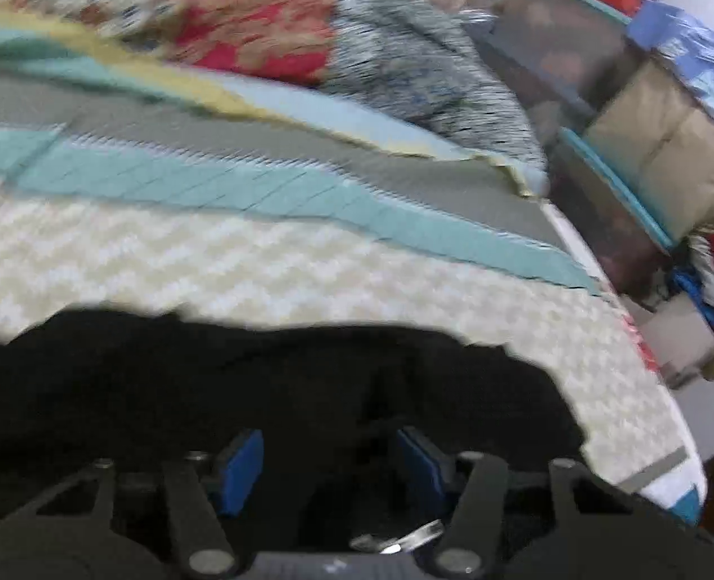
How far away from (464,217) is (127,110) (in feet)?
1.33

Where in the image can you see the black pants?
(156,380)

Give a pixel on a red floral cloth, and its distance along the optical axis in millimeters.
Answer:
(257, 25), 466 millimeters

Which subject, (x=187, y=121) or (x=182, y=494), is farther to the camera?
(x=187, y=121)

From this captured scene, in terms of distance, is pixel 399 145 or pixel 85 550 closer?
pixel 85 550

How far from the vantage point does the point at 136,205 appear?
0.28 metres

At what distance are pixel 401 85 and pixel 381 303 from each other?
47.6 cm

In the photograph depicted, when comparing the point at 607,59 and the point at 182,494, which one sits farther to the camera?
the point at 607,59

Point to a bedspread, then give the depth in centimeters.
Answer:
(212, 267), 26.8 centimeters

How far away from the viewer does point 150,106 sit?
0.37m

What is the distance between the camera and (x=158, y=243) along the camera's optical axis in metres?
0.26

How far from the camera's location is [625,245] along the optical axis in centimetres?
70.3

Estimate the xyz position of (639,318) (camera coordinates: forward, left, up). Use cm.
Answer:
(68.9, -55.3, -3.8)

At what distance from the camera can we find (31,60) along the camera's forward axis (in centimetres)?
31.0

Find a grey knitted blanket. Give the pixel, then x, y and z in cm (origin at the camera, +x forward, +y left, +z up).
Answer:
(426,75), at (64.8, -12.1, 36.9)

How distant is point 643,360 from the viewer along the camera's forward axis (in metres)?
0.51

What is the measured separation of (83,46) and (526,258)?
23.81 inches

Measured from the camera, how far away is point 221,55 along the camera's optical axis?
465 millimetres

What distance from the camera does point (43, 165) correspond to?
0.26 m

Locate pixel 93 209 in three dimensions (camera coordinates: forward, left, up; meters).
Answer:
(0.256, 0.187, 0.063)

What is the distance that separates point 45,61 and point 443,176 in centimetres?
52.0
